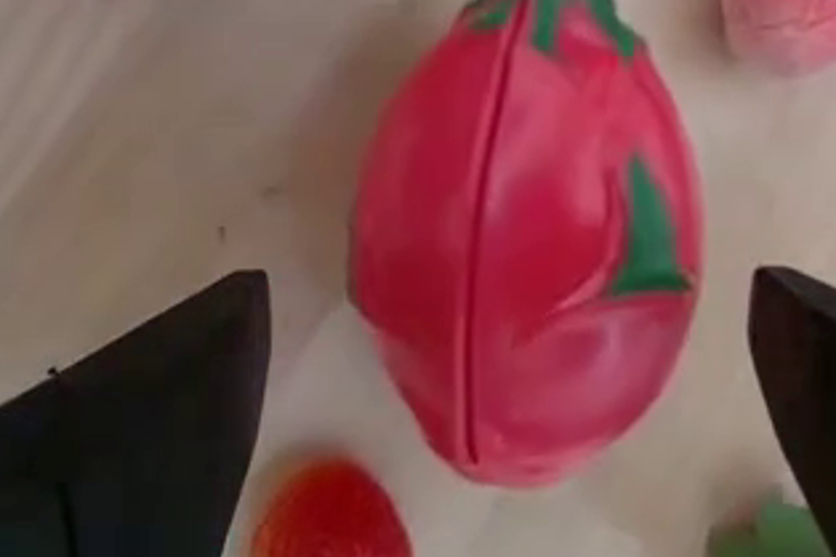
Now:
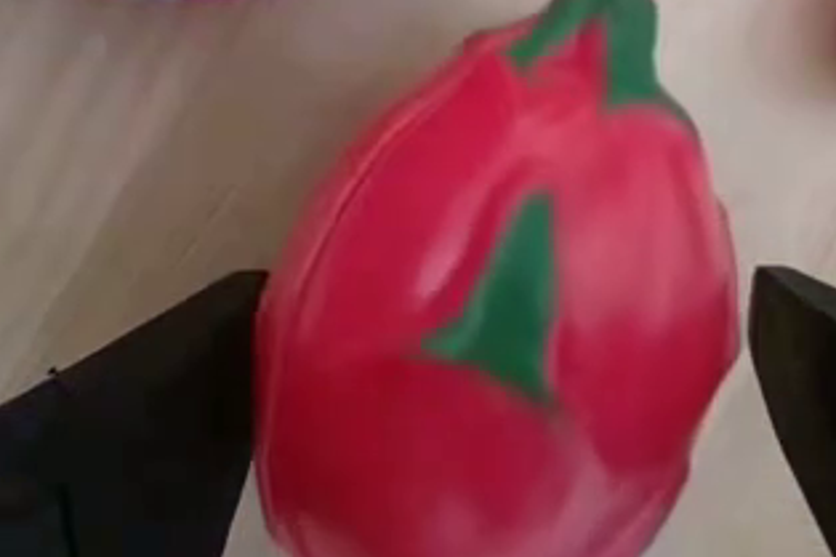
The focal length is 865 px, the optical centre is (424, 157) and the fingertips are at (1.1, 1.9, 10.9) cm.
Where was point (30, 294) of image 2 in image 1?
out of view
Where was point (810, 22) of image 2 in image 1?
out of view
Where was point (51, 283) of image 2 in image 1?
[18, 170]
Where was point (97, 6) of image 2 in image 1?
out of view
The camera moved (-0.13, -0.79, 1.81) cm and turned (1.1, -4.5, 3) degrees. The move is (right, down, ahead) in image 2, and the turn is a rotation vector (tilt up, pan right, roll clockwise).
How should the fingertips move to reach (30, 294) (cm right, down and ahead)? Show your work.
Match in image 1: out of view, so can't triangulate
Depth by eye: about 10.2 cm
Right of the camera = (x - centre x) * depth / focal length = (30 - 424) * 10.2 / 865 = -4.6 cm
Down from the camera = (y - centre y) * depth / focal length = (294 - 157) * 10.2 / 865 = 1.6 cm
Offset = (right, down, depth) - fingertips = (-4.6, 1.6, 10.2) - (1.1, 1.9, 10.9) = (-5.7, -0.3, -0.7) cm
Between the fingers? no
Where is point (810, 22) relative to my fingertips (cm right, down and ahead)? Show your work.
Match in image 1: out of view, so can't triangulate
Depth by eye: about 13.6 cm
Right of the camera = (x - centre x) * depth / focal length = (810 - 424) * 13.6 / 865 = 6.1 cm
Down from the camera = (y - centre y) * depth / focal length = (22 - 157) * 13.6 / 865 = -2.1 cm
Offset = (right, down, depth) - fingertips = (6.1, -2.1, 13.6) - (1.1, 1.9, 10.9) = (5.0, -4.0, 2.7) cm
Between the fingers? no
